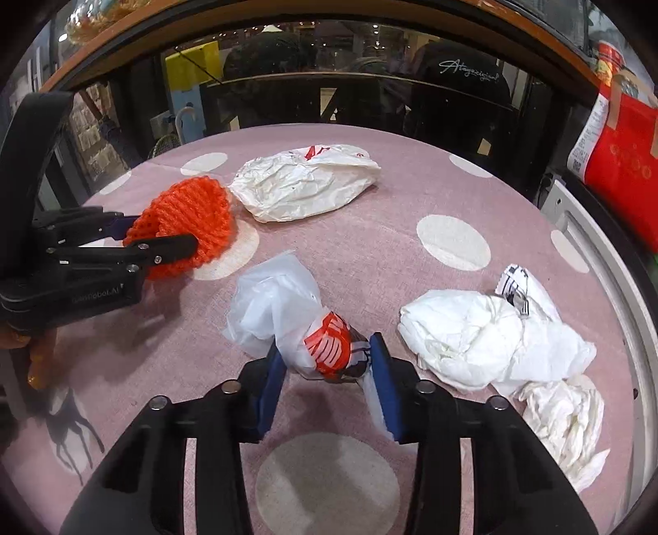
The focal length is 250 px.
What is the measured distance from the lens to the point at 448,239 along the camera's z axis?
20.0 cm

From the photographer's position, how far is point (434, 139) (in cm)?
89.6

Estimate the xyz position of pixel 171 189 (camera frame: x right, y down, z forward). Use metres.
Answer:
(-0.122, -0.067, 0.158)

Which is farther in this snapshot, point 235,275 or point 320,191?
point 320,191

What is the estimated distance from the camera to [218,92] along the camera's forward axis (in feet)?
2.41

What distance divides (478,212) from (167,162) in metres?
0.44

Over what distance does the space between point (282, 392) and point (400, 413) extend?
2.88 inches

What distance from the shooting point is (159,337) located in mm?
136

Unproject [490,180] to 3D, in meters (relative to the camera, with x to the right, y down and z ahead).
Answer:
(0.228, -0.138, 0.289)

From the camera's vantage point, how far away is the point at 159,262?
131 millimetres

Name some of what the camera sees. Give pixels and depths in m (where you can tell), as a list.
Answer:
- red-and-white knot [325, 342]: 0.107 m
- net [185, 214]

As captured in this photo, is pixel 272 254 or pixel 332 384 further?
pixel 272 254

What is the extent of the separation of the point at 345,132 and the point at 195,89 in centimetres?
89.6

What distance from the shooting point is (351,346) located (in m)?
0.11

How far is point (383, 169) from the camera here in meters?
0.28

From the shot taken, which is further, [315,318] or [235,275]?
[235,275]

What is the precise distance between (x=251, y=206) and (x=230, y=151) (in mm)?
200

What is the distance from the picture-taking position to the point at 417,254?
187mm
